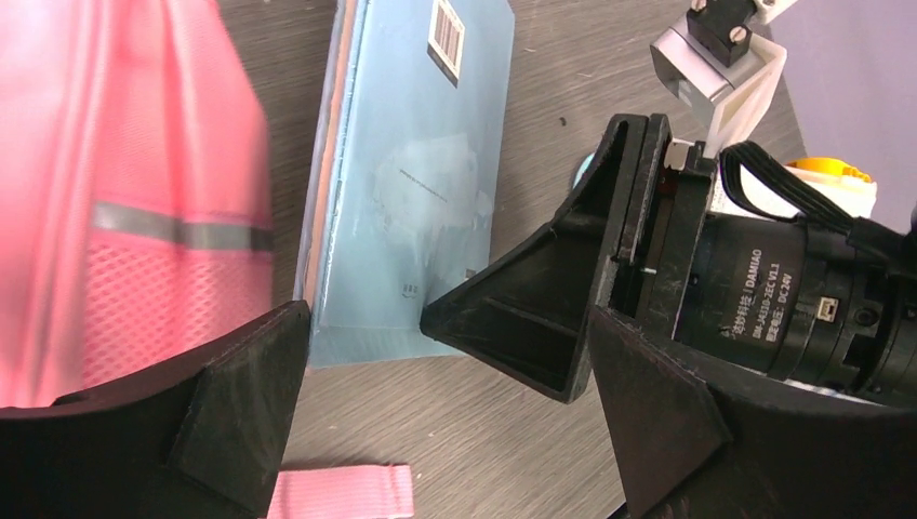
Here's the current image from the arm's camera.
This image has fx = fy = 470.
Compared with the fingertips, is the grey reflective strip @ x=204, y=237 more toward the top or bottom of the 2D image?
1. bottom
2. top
2
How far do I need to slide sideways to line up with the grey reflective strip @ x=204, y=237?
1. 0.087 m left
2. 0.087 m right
1
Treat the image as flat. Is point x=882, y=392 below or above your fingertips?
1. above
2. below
2
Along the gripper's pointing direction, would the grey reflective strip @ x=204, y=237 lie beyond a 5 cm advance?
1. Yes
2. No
2
